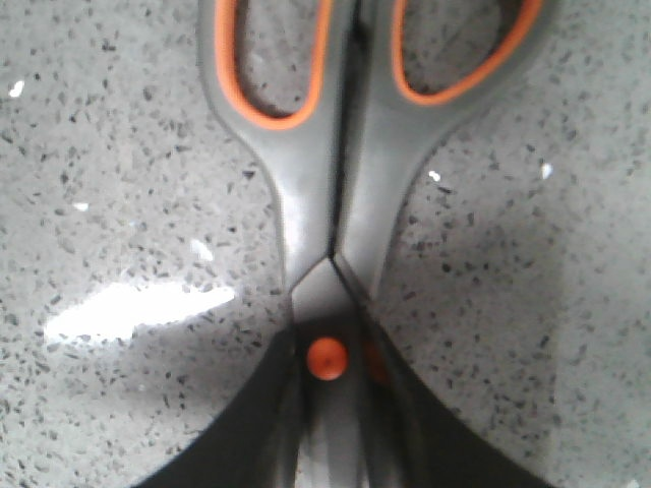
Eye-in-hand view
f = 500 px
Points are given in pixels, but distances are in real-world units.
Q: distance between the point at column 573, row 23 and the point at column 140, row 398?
About 14.0 cm
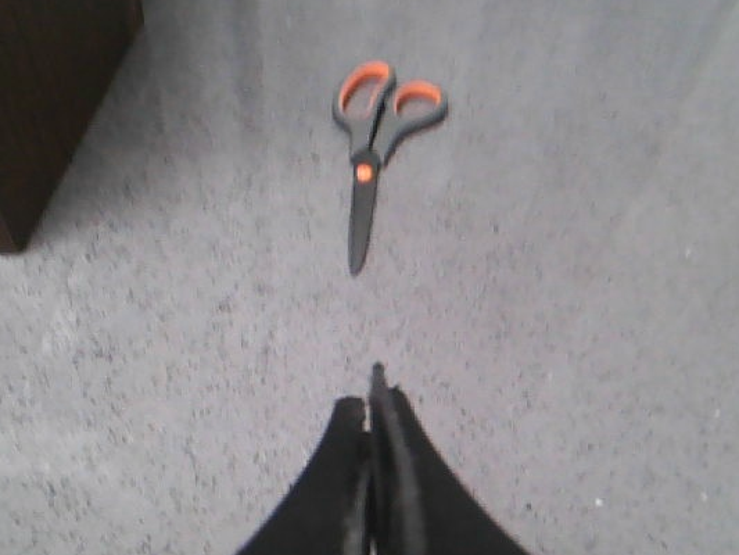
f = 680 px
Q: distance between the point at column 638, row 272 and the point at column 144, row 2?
About 42.6 cm
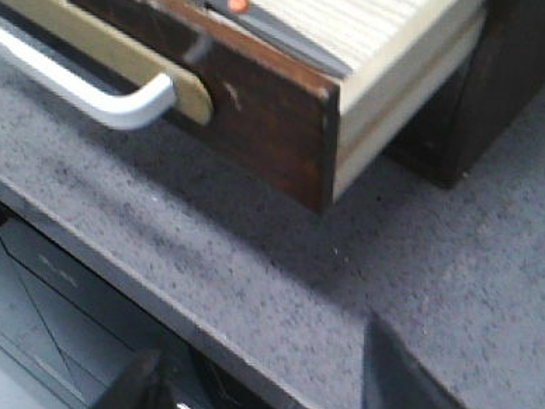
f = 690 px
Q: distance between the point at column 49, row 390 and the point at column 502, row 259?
About 101.3 cm
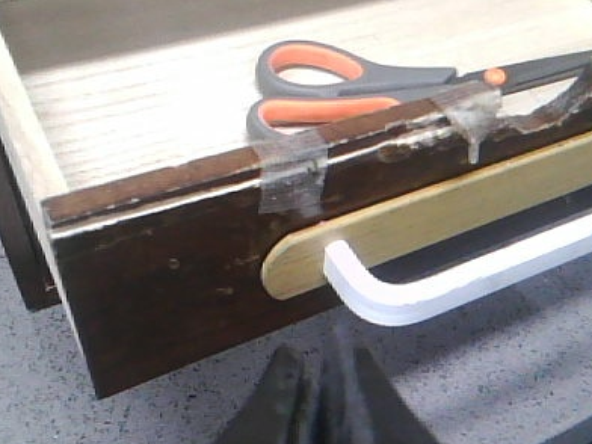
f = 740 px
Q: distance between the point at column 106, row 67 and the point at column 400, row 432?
About 29.4 cm
